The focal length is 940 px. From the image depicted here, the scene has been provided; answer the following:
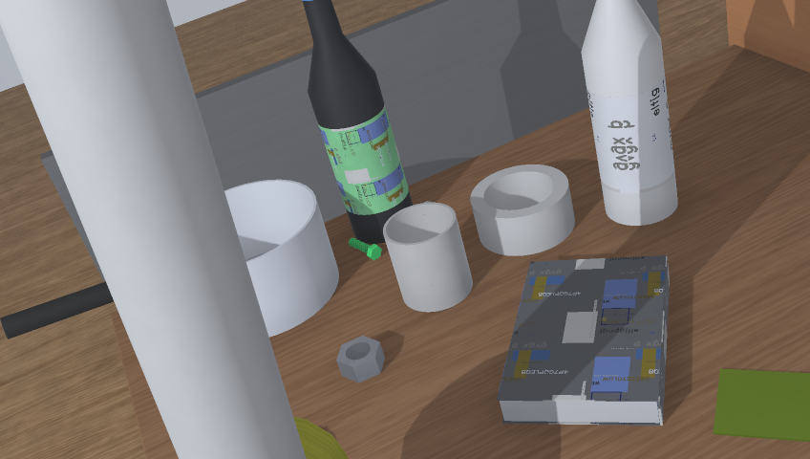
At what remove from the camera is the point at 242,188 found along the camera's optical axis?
3.482 feet

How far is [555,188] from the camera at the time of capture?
982mm

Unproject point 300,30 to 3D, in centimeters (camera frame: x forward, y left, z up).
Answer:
(456.6, 51.1, 97.2)

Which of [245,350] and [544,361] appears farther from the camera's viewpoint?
[544,361]

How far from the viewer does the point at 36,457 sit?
2336mm

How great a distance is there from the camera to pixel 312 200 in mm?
1011

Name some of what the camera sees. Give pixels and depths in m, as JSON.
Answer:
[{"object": "nut", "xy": [360, 359], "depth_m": 0.871}]

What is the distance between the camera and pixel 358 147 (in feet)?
3.29

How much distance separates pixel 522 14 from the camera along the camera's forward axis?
1354mm

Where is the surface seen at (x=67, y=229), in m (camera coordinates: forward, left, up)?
(3.367, 1.216, 0.002)

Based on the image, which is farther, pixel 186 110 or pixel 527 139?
pixel 527 139

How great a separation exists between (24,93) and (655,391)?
466.9 cm

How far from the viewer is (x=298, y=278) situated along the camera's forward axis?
95.5cm

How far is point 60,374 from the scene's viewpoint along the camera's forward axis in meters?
2.61

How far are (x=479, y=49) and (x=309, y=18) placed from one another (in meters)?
0.45

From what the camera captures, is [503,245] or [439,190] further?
[439,190]

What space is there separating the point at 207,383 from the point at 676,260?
561 millimetres

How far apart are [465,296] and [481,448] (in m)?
0.21
